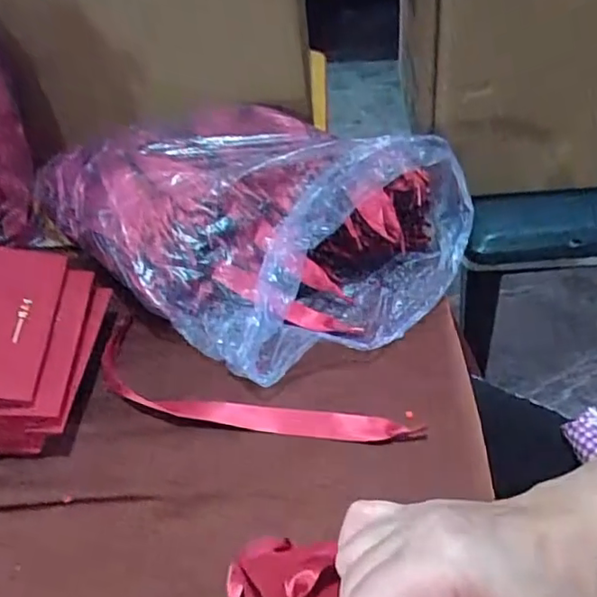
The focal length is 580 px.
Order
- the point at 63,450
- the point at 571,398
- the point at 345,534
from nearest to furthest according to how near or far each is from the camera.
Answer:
the point at 345,534 < the point at 63,450 < the point at 571,398

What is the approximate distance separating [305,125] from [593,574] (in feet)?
1.56

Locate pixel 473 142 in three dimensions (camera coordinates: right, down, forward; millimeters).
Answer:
(185, -165, 619)

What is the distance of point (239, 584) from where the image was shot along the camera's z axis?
300mm

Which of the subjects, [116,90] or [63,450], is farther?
[116,90]

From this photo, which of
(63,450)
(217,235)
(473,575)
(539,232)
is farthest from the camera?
(539,232)

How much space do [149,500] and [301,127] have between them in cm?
38.6

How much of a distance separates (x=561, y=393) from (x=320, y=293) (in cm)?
68.1

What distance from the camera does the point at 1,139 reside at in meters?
0.64

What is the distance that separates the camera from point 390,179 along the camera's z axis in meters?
0.48

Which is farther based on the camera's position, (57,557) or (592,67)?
(592,67)

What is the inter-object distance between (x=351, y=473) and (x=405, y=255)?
0.671ft

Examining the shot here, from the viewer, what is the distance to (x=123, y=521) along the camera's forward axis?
38.7 centimetres

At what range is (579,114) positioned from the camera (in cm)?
59.3

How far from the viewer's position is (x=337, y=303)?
496 millimetres

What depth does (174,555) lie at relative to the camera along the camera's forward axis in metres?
0.38

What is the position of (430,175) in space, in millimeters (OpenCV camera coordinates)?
(116, -108, 514)

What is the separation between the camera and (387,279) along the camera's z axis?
19.99 inches

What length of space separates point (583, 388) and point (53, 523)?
2.941ft

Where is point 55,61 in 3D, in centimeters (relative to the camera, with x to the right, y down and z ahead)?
(-30.1, -29.3, 72.5)

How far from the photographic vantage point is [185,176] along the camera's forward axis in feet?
1.68

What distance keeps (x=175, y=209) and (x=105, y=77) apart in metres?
0.35

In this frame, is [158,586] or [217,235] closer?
[158,586]
